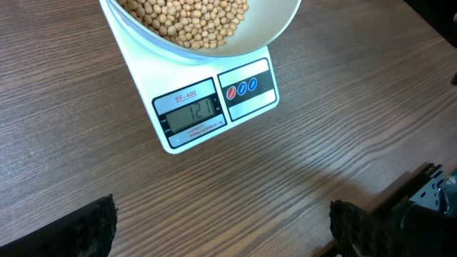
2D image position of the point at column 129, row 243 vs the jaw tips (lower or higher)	lower
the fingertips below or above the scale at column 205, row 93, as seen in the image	below
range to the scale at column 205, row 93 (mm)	244
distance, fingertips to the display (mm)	158
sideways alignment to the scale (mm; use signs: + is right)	-25
